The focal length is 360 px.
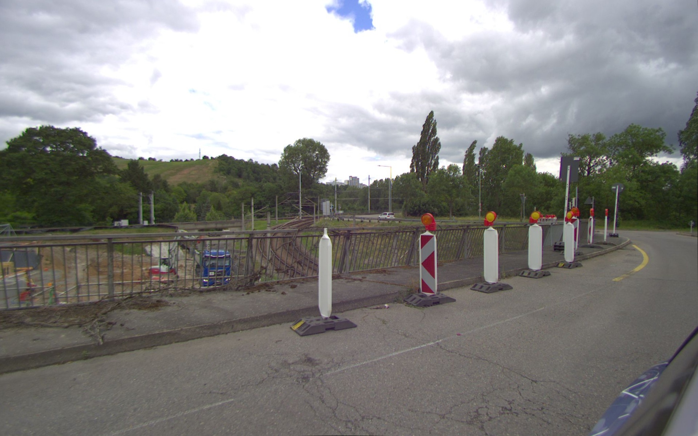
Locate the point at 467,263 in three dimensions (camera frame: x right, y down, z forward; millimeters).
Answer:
(3250, 1273, 9510)

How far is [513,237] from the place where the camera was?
12.6 m

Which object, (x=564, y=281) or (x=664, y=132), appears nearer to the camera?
(x=564, y=281)

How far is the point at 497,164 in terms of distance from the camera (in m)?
79.6

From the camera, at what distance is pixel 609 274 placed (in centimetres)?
885

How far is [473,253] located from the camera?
11.1 metres

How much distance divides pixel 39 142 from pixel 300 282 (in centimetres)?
6877

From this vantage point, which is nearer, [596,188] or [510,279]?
[510,279]

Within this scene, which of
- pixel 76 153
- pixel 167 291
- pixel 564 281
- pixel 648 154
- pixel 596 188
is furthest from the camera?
pixel 76 153

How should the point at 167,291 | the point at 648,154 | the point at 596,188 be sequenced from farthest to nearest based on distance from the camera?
the point at 648,154, the point at 596,188, the point at 167,291

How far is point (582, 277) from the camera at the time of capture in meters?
8.55

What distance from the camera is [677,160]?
187ft

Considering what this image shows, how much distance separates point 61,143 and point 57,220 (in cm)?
1448

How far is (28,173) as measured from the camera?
64.7 m

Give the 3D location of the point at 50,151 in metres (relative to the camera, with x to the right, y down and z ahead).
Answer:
(-61.18, -12.50, 75.17)

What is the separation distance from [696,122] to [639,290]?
7783 centimetres

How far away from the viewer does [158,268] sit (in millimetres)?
37570

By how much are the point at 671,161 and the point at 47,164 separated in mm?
106361

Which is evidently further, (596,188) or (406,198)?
(406,198)

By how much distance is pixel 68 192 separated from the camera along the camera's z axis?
222 ft

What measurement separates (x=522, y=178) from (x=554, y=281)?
5226 centimetres

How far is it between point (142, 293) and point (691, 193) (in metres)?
75.3

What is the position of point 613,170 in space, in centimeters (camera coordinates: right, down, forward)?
(3727, -579, 5001)
